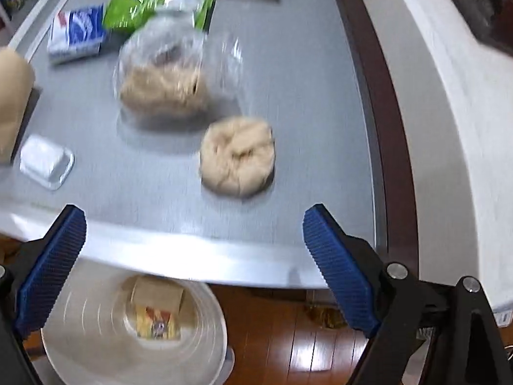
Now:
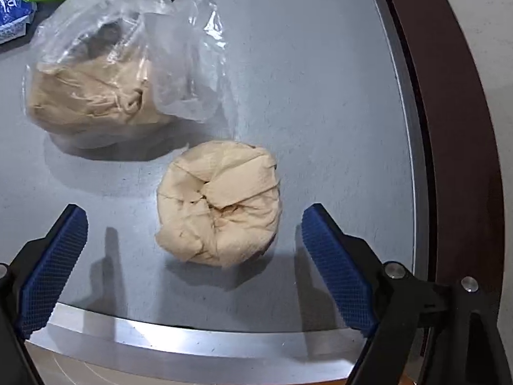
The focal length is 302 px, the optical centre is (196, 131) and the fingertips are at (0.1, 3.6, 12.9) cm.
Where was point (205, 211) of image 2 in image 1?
[230, 154]
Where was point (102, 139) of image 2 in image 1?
[165, 116]
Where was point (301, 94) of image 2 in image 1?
[289, 96]
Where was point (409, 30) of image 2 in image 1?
[367, 61]
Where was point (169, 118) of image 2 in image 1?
[207, 104]
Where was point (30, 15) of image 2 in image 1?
[104, 38]
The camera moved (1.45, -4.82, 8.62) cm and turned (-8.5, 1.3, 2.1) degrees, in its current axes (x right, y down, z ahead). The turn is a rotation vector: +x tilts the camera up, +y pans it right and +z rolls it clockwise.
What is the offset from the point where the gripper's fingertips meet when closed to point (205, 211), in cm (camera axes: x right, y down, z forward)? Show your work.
In image 1: (230, 154)
Lens distortion: small
Corrected for the turn = (230, 154) rotated by (8.5, -1.3, -2.1) degrees = (223, 108)
Parallax in y = 108 − 211 = -103 px
Pixels from centre = 108 − 131 = -23 px
Depth = (focal length × move down − pixels from centre × move ahead) ÷ parallax = (302 × (-4.82) − (-23) × 8.62) ÷ (-103) = (-1455.64 − (-198.26)) ÷ (-103) = -1257.38 ÷ (-103) = 12.2 cm
Right of the camera = (x − centre x) × depth ÷ focal length = (205 − 196) × 12.2 ÷ 302 = 0.4 cm
Down from the camera = (y − centre y) × depth ÷ focal length = (211 − 131) × 12.2 ÷ 302 = 3.2 cm
Offset = (right, down, depth) − fingertips = (0.4, 3.2, 12.2) − (0.1, 3.6, 12.9) = (0.3, -0.4, -0.7) cm
Between the fingers? yes
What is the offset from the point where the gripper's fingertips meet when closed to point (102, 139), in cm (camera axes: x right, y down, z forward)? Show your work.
In image 1: (165, 116)
Lens distortion: small
Corrected for the turn = (165, 116) rotated by (8.5, -1.3, -2.1) degrees = (156, 72)
Parallax in y = 72 − 139 = -67 px
Pixels from centre = 72 − 131 = -59 px
Depth = (focal length × move down − pixels from centre × move ahead) ÷ parallax = (302 × (-4.82) − (-59) × 8.62) ÷ (-67) = (-1455.64 − (-508.58)) ÷ (-67) = -947.06 ÷ (-67) = 14.1 cm
Right of the camera = (x − centre x) × depth ÷ focal length = (102 − 196) × 14.1 ÷ 302 = -4.4 cm
Down from the camera = (y − centre y) × depth ÷ focal length = (139 − 131) × 14.1 ÷ 302 = 0.4 cm
Offset = (right, down, depth) − fingertips = (-4.4, 0.4, 14.1) − (0.1, 3.6, 12.9) = (-4.5, -3.2, 1.2) cm
Between the fingers? no
